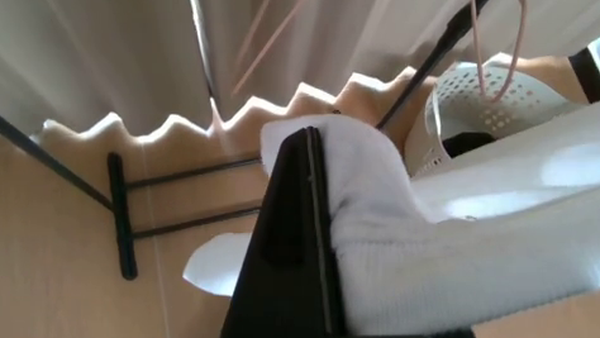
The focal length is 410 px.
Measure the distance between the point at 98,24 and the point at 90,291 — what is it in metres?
0.78

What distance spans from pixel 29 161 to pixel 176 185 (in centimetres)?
47.7

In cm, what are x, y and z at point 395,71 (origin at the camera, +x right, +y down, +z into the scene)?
(33.1, -34.0, 143.4)

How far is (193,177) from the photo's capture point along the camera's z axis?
1.34 m

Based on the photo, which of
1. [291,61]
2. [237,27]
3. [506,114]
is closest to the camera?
[237,27]

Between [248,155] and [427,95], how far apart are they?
68.9 cm

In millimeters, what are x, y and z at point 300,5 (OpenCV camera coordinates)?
(1, -381, 952)

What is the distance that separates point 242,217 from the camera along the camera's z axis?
4.322 ft

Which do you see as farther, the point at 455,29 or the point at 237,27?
the point at 237,27

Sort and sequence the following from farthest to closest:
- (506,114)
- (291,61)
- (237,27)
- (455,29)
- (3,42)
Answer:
1. (506,114)
2. (291,61)
3. (237,27)
4. (3,42)
5. (455,29)

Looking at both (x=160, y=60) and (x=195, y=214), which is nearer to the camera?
(x=160, y=60)

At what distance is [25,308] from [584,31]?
199.7 cm

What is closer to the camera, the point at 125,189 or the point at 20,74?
the point at 20,74

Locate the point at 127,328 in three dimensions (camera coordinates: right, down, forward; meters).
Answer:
(-0.496, 0.457, 1.177)

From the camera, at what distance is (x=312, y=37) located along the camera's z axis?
114.8cm

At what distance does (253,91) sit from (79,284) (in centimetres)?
78.9

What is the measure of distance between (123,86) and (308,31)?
502 mm

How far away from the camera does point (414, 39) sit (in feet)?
4.05

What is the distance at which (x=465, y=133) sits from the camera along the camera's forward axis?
1.48 meters

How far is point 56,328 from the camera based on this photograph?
3.779 feet

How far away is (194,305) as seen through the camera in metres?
1.22

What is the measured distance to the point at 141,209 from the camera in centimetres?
128.9

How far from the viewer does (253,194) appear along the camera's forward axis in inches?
52.95
